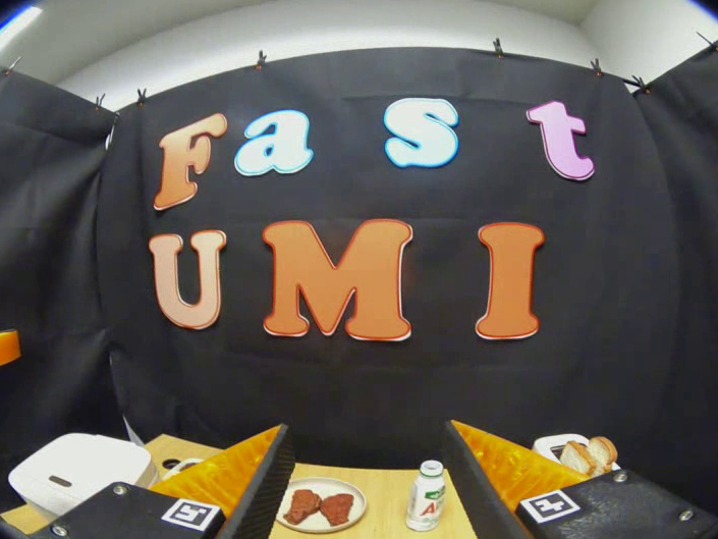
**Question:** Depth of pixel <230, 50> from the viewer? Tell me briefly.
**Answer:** Maybe 91.7 cm.

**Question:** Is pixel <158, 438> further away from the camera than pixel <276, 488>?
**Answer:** Yes.

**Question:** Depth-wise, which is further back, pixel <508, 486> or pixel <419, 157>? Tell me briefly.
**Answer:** Farther: pixel <419, 157>

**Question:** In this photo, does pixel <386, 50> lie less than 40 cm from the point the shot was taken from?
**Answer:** No.

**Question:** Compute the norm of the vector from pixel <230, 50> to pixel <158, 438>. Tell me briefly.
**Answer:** approx 158.2 cm

